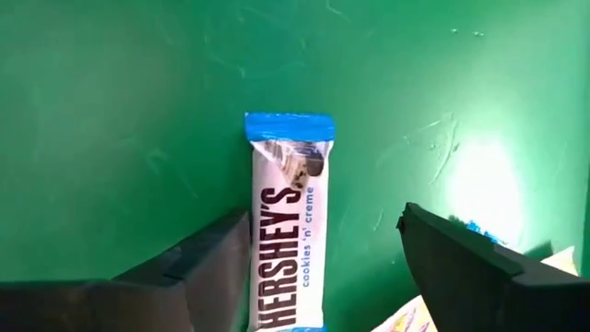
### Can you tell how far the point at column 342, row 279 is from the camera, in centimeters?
I'd say 11.6 cm.

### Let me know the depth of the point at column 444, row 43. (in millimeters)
125 mm, roughly.

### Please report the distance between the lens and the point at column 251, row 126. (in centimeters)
That's 9.3 cm.

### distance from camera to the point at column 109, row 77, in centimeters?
8.2 cm.

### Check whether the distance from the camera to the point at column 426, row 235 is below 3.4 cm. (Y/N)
N

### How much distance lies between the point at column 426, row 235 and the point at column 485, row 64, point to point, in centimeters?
About 9.6 cm, straight-line.

